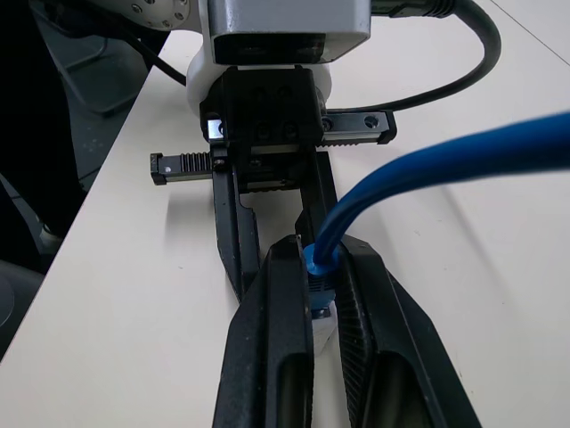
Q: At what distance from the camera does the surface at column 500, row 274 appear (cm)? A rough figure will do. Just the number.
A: 18
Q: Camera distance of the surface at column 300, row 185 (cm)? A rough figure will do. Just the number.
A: 15
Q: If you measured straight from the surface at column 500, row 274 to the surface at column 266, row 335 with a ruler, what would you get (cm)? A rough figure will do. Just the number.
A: 17
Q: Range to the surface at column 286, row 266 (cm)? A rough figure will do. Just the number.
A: 8
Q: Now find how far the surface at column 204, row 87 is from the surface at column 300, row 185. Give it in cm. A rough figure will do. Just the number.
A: 5
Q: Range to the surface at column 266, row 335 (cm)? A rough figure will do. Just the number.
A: 6
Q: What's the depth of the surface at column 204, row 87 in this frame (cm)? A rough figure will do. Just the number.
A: 14
